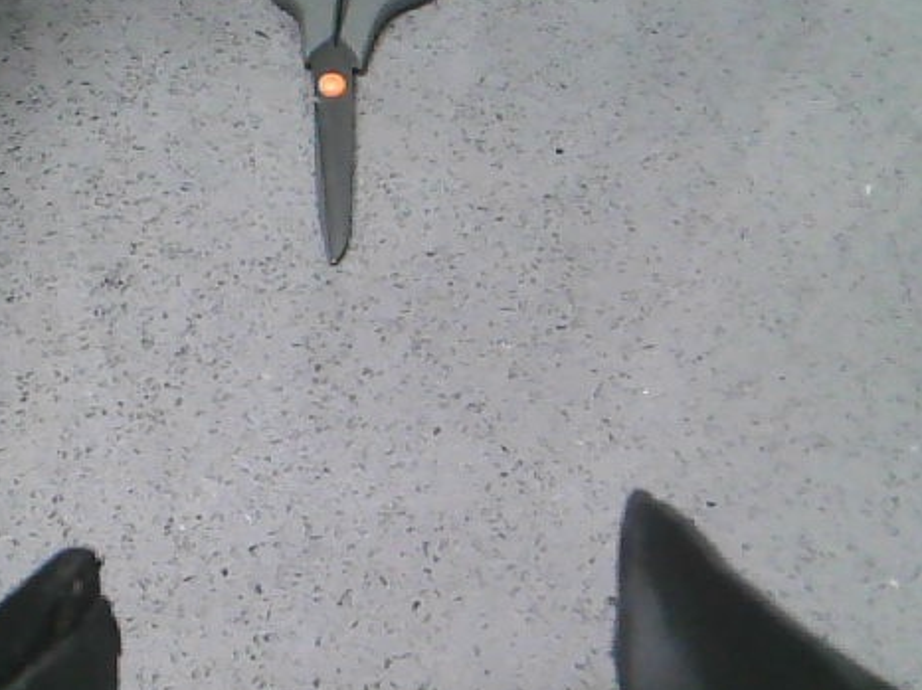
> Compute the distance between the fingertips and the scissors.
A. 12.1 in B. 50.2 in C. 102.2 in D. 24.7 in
A
